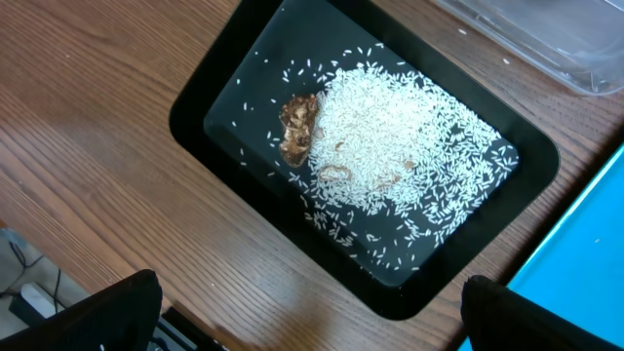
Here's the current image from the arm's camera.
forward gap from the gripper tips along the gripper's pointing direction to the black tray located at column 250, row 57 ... 24.1 cm.
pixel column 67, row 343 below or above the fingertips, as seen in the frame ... Below.
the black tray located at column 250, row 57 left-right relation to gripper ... Left.
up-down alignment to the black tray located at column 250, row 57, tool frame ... 4.3 cm up.
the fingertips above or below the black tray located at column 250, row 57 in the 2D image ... Below.
